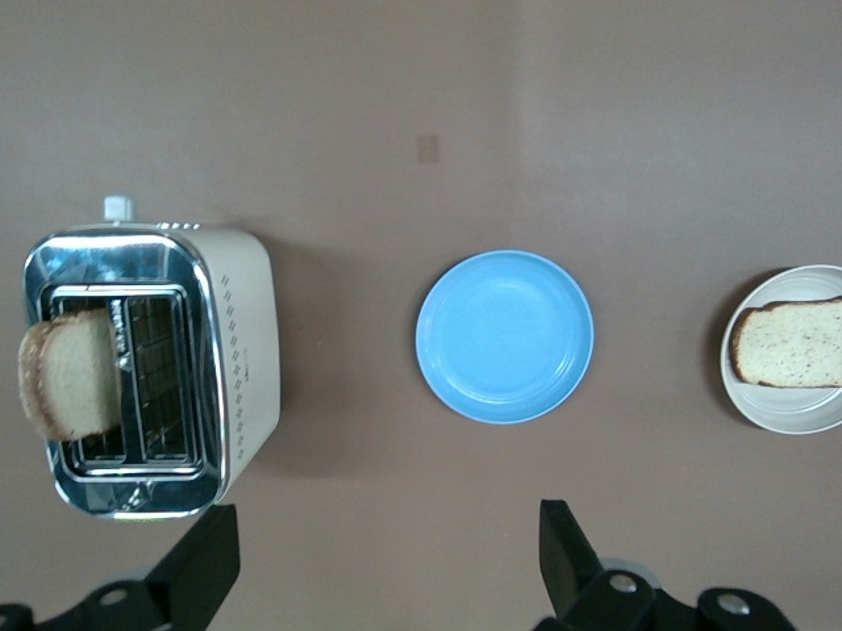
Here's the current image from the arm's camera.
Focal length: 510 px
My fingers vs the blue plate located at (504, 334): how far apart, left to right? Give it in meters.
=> It comes to 0.10 meters right.
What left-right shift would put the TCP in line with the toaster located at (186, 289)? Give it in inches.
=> I'd say 7 inches left.
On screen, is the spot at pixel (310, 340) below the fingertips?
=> Nope.
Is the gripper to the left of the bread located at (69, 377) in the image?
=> Nope
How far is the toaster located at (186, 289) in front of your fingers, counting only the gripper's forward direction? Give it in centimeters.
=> I'd say 24 centimeters.
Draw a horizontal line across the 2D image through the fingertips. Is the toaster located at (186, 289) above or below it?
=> In the 2D image, the toaster located at (186, 289) is above the fingertips.
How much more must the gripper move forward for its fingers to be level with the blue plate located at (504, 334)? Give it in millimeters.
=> 424 millimeters or so.
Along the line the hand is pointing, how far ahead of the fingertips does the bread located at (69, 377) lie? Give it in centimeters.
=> Roughly 22 centimeters.
